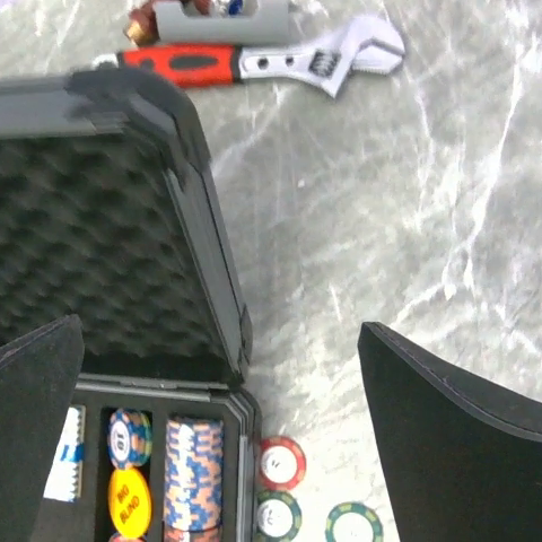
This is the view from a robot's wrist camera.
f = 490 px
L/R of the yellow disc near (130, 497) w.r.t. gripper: Left.
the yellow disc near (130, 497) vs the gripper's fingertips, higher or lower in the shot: Lower.
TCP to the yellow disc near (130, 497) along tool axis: 0.017 m.
